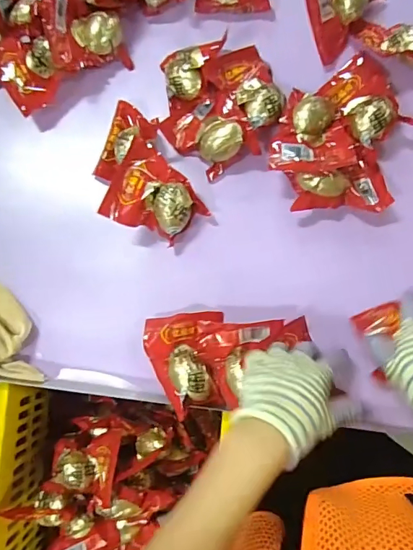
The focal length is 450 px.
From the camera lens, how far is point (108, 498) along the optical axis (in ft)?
1.937

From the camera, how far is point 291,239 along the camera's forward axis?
0.547 metres

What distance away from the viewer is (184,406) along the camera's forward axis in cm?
49.2

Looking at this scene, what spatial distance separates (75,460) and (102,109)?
47.5 centimetres

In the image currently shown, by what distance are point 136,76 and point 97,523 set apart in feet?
2.003

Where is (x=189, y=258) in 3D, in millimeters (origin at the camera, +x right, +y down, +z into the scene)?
(-21, -20, 555)

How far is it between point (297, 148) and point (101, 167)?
0.786 ft

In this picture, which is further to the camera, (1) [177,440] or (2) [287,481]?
(2) [287,481]

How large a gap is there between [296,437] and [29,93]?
0.504m

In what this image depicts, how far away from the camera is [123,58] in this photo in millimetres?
580

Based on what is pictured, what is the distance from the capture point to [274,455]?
372 millimetres

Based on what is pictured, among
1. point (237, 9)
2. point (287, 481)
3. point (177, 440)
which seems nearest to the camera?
point (237, 9)

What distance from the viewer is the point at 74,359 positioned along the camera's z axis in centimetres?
56.6

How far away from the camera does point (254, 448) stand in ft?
1.234

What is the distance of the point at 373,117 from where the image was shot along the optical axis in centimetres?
50.8

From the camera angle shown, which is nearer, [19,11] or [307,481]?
[19,11]

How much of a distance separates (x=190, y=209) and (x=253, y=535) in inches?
13.81

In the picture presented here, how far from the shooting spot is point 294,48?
561 millimetres

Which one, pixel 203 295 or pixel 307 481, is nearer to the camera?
pixel 203 295

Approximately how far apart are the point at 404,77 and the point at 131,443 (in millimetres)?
627

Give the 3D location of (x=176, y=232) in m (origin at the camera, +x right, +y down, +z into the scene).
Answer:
(-0.035, -0.050, 0.531)

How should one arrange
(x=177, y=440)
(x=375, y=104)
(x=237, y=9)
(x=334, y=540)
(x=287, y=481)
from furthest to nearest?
1. (x=287, y=481)
2. (x=177, y=440)
3. (x=237, y=9)
4. (x=375, y=104)
5. (x=334, y=540)

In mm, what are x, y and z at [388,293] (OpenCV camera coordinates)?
(222, 23, 546)
